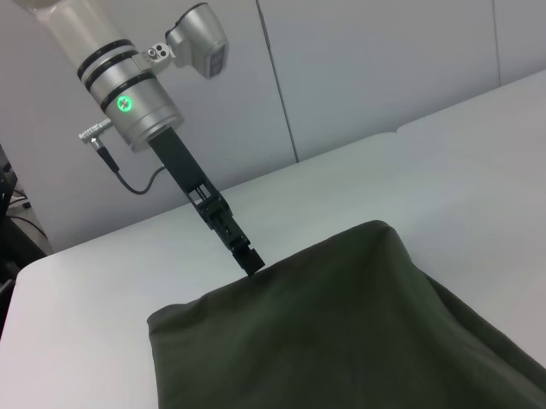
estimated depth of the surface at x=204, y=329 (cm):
49.0
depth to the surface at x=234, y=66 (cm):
79.4
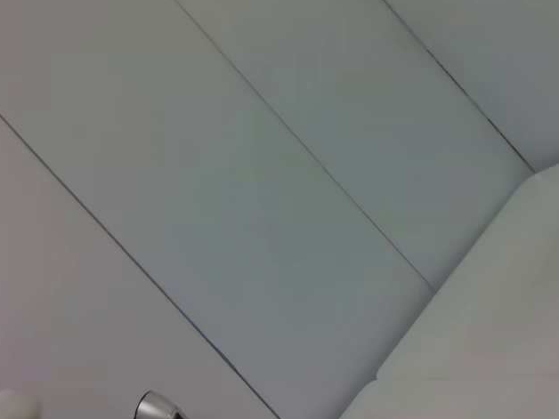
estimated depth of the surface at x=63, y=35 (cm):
97.5
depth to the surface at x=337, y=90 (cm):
112.4
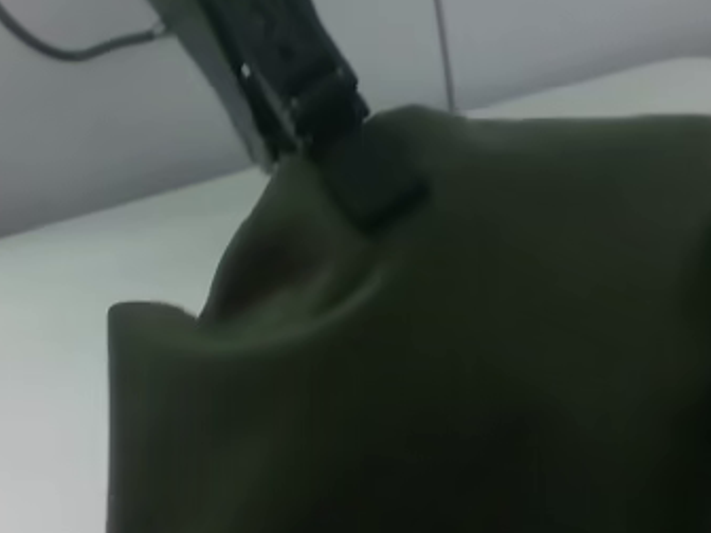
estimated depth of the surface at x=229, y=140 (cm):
80.1
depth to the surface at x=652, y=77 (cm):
81.3
